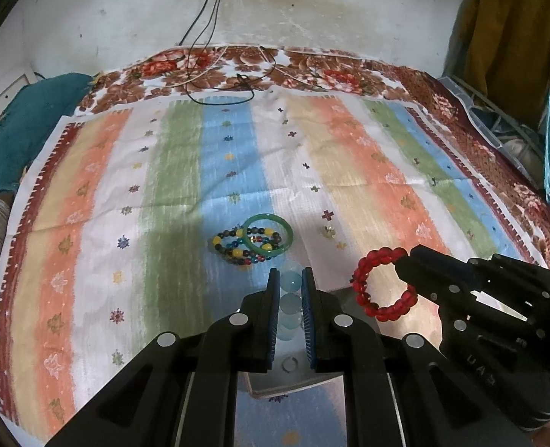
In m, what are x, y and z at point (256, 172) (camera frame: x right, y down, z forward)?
(-0.034, -0.092, 0.410)

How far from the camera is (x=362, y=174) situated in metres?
0.438

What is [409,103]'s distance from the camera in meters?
0.740

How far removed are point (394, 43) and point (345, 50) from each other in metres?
0.263

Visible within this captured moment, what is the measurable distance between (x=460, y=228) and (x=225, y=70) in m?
0.837

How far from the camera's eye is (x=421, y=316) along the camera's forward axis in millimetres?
273

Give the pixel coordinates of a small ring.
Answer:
(289, 363)

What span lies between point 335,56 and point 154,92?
0.724 m

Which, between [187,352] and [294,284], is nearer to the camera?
[187,352]

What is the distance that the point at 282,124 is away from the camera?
1.694ft

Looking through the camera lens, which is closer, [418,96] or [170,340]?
[170,340]

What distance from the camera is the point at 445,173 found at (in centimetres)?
50.3

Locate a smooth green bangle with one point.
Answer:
(269,233)

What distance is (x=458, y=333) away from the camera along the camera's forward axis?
6.9cm

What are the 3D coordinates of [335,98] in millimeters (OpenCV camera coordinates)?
(188, -399, 648)

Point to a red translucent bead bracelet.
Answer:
[384,284]

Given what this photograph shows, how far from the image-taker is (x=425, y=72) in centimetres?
81.1

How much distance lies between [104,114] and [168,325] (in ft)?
2.119

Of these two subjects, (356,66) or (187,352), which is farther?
(356,66)

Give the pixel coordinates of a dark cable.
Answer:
(227, 104)

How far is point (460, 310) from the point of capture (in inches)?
3.22
